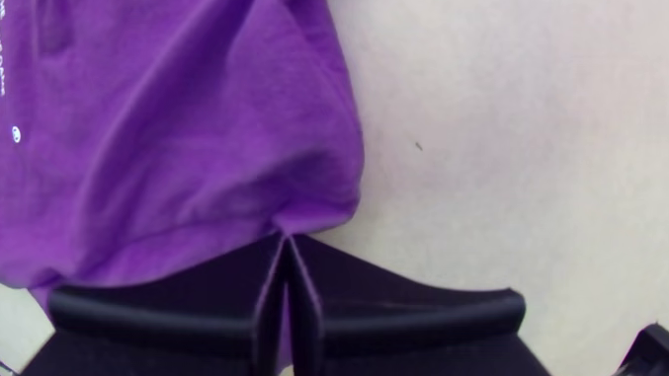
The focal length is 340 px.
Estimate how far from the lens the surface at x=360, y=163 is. about 11.7 cm
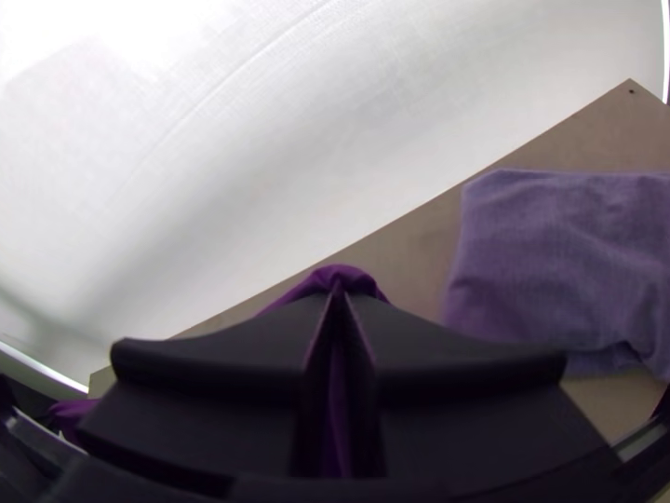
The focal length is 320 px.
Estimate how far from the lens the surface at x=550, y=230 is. about 17.4 cm
